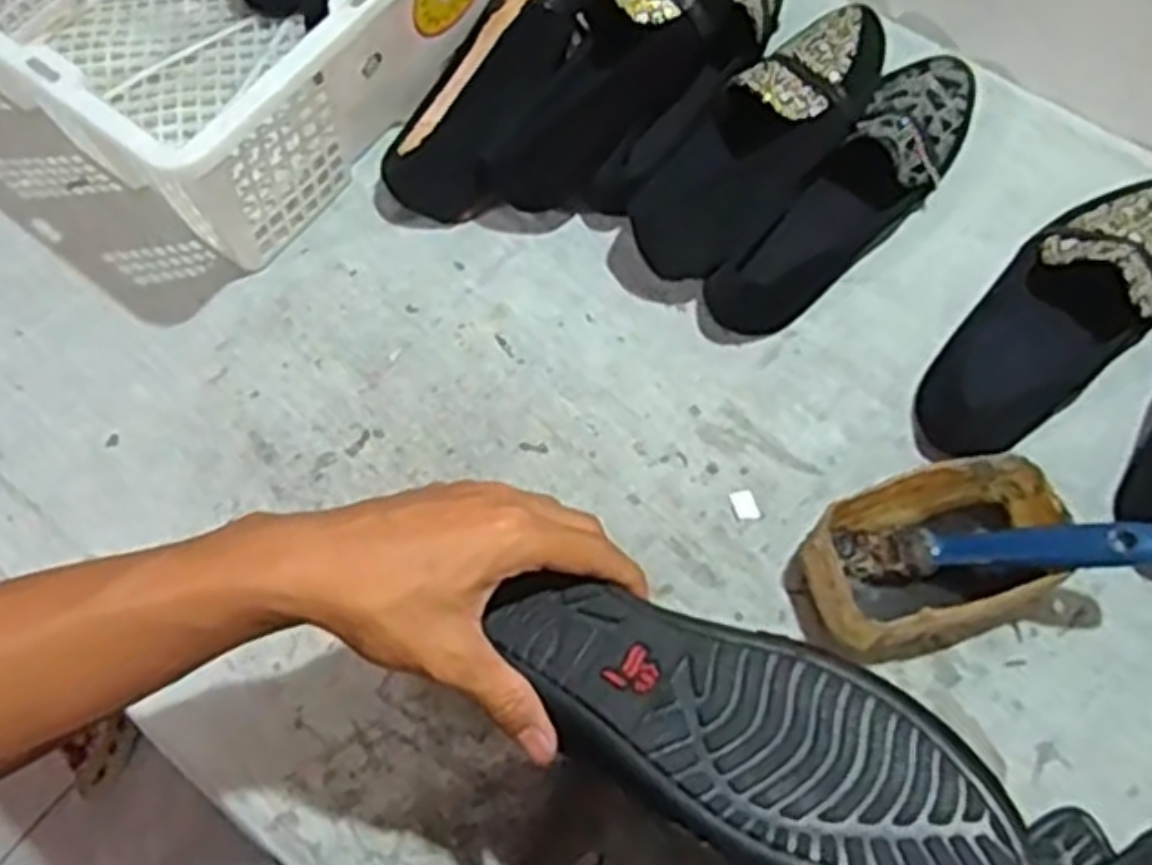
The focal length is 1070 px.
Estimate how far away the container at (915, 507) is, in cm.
57.5
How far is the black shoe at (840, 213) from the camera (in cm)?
69.1
